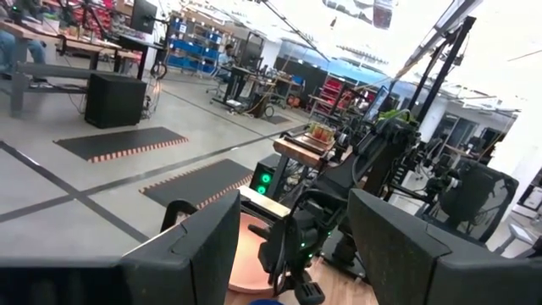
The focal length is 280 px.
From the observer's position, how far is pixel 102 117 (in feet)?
10.124

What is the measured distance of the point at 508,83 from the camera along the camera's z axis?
4.272 meters

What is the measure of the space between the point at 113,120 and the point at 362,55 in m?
4.413

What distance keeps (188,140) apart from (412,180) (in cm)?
278.0

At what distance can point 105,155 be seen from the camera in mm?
2632

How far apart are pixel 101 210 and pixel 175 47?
461.1 centimetres

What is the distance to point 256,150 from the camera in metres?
4.199

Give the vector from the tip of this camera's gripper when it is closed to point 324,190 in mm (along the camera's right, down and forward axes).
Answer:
(83, 45, 383)

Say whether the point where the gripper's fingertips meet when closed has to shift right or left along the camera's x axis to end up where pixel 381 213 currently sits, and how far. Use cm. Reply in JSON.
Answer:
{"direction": "right", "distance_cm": 2.3}

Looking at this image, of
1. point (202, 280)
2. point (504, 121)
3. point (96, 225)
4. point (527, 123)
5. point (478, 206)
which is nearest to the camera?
point (202, 280)

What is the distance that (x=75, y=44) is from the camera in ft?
9.179

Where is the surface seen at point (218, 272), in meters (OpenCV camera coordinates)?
(-0.015, 0.032, 0.075)

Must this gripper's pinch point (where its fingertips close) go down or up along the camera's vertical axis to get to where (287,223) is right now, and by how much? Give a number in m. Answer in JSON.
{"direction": "down", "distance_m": 0.095}

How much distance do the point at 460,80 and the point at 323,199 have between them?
17.385 ft

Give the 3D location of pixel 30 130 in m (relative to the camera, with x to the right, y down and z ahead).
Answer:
(-2.322, -0.228, 2.593)

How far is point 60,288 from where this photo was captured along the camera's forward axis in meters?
0.035

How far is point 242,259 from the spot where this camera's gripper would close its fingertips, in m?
0.588

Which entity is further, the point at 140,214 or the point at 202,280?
the point at 140,214

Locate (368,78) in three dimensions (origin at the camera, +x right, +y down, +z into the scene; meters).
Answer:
(1.869, -1.485, 5.319)

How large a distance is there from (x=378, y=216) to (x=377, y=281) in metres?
0.021

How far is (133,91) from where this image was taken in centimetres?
332.8

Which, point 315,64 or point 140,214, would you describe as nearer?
point 140,214

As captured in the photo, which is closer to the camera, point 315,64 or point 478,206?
point 478,206

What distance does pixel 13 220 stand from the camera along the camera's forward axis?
160.6 centimetres

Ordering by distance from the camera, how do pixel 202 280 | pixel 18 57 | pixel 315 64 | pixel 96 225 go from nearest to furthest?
pixel 202 280 → pixel 96 225 → pixel 18 57 → pixel 315 64

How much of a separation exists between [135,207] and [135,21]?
2.992 metres

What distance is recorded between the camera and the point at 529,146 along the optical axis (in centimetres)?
371.1
